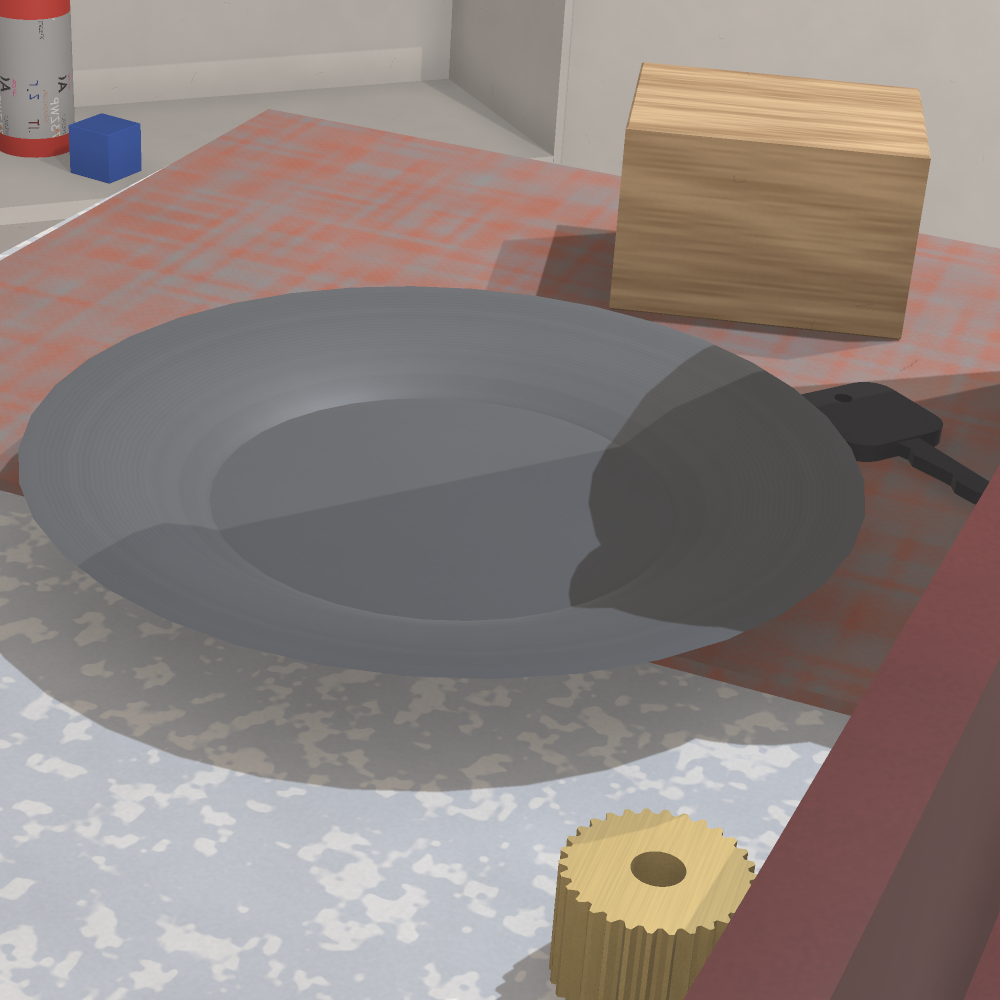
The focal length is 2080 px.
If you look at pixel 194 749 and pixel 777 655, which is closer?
pixel 194 749

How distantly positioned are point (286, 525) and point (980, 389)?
0.166 meters

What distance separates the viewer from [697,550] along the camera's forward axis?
0.366 metres

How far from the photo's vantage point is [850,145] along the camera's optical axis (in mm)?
456

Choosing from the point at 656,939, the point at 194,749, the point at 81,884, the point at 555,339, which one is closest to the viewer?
the point at 656,939

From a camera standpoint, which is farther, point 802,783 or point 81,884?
point 802,783

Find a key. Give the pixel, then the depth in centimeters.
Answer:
(894,432), 42.2 centimeters

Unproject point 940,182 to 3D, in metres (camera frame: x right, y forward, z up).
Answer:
(0.325, 1.533, 0.234)

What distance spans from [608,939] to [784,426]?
0.516ft

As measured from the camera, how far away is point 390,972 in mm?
280

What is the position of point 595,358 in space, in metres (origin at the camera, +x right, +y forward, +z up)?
(0.020, 0.427, 0.029)

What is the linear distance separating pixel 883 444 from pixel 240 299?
15.0 centimetres

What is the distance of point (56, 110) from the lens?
1.578 metres

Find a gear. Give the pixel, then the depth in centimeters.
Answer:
(642, 905), 26.7 centimeters

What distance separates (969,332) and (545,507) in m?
0.144

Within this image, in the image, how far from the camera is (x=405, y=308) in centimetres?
43.9

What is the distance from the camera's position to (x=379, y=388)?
42.2 centimetres

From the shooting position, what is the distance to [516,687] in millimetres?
343

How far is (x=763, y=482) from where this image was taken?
383 millimetres
